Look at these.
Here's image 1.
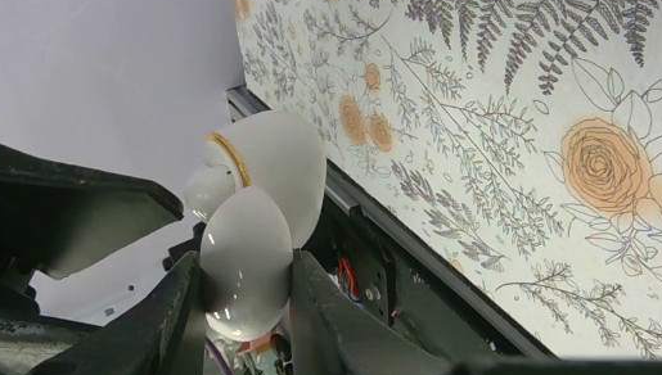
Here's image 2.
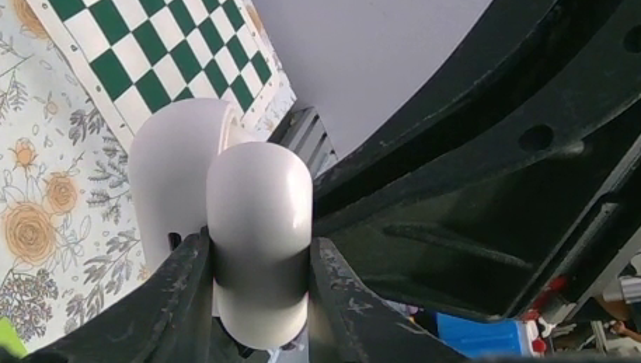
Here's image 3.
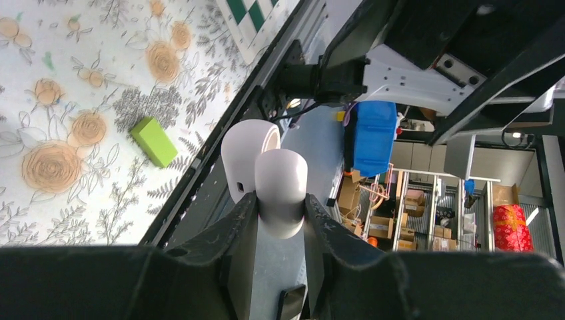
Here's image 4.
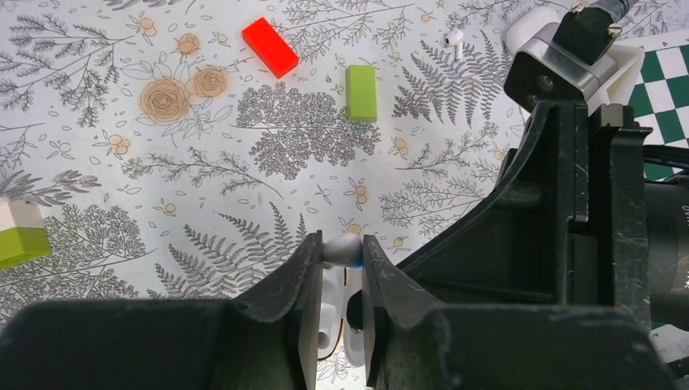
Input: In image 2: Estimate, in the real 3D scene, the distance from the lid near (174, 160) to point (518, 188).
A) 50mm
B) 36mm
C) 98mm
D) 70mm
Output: C)
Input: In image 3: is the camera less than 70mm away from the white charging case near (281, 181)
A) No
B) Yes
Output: A)
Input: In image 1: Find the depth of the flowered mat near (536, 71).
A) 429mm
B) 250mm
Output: B)
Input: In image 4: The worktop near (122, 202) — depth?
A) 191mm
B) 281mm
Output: B)
